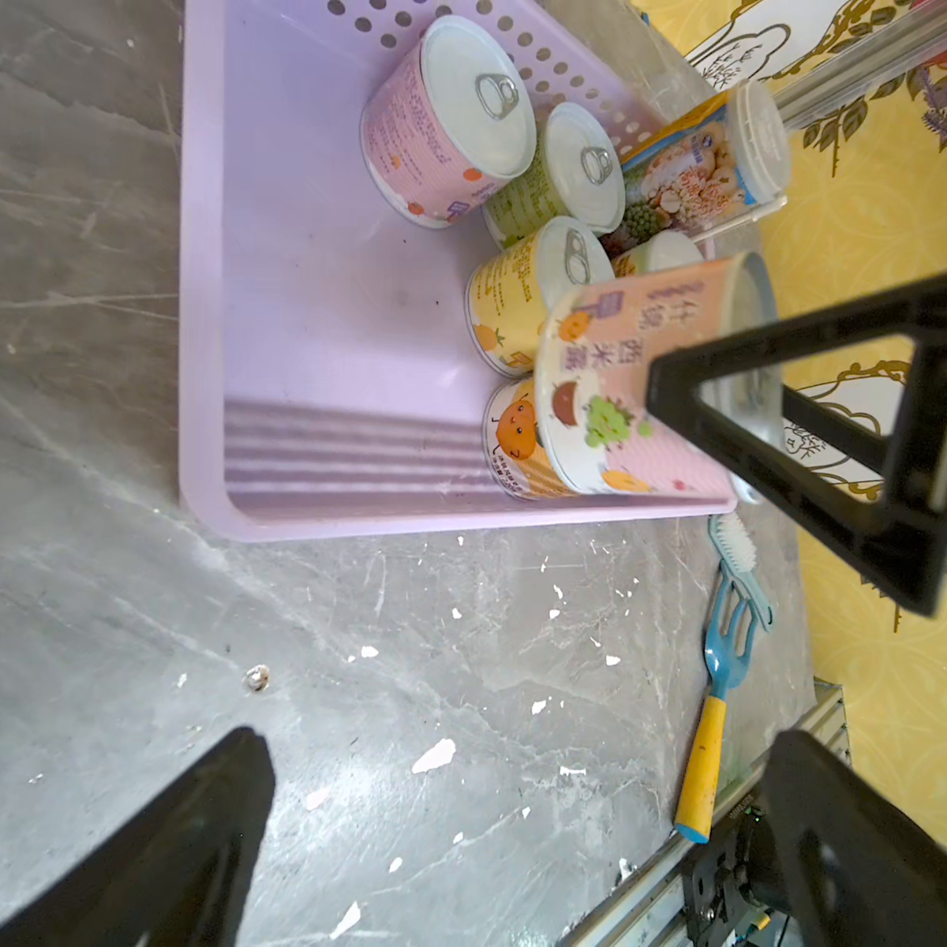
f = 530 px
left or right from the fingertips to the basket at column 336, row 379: left
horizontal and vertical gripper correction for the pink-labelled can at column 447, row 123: left by 1.2 in, up by 4.3 in
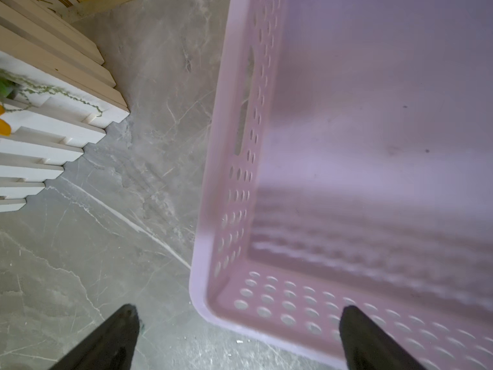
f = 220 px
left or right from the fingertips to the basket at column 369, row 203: right
